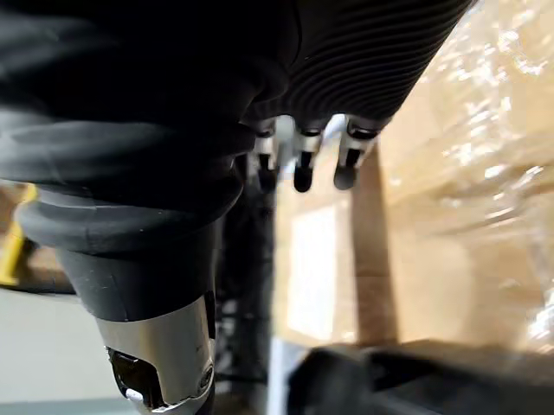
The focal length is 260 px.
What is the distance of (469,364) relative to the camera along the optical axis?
11.3 centimetres

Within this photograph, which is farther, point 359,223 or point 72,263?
point 359,223

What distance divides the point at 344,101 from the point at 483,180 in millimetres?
126

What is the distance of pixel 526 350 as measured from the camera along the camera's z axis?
11.5 cm

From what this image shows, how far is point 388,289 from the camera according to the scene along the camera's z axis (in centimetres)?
20.1

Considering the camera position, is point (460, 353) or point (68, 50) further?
point (460, 353)

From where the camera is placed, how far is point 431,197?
0.590ft

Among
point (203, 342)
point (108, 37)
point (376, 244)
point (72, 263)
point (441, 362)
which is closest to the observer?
point (108, 37)

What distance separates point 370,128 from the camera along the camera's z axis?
0.105m

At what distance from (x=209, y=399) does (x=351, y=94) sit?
0.364ft

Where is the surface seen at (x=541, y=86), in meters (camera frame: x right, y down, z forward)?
(0.138, -0.068, 0.131)

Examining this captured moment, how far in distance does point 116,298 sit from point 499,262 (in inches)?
6.73

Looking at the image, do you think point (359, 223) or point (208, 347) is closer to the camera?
point (208, 347)

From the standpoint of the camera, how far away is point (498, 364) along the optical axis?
0.110 metres

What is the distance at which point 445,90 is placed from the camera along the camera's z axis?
0.181 m

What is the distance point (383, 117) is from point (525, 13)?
14.2 centimetres

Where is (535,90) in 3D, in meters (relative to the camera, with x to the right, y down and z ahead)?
(0.137, -0.067, 0.133)

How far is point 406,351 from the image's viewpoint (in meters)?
0.139

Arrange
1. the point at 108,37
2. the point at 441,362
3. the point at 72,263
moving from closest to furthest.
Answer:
the point at 108,37 → the point at 72,263 → the point at 441,362

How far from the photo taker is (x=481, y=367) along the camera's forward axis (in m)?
0.108

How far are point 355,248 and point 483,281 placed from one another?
0.107 meters

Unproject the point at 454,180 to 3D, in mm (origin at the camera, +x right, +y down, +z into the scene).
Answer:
(117, -24, 167)

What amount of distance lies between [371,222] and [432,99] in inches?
4.00
